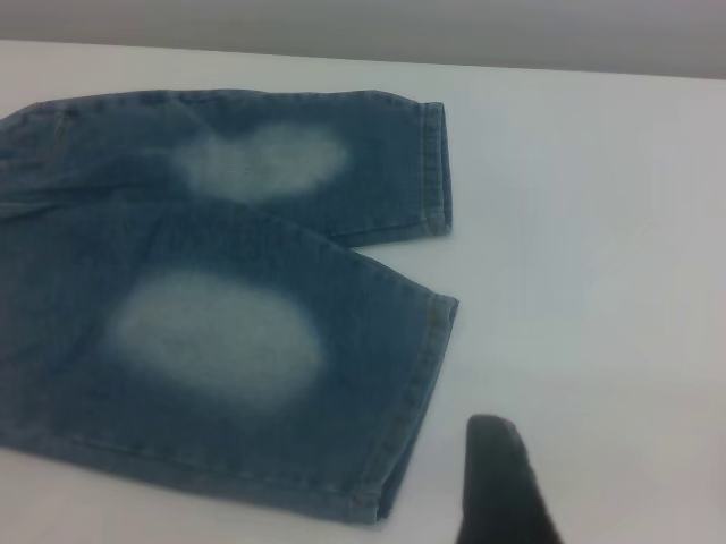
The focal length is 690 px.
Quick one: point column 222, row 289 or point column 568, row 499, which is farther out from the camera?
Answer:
Point column 222, row 289.
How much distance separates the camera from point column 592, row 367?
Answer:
About 483 mm.
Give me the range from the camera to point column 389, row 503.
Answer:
Depth: 425 mm.
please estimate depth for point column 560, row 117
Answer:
656 mm.
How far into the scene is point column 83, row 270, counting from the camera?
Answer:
I'd say 552 mm.
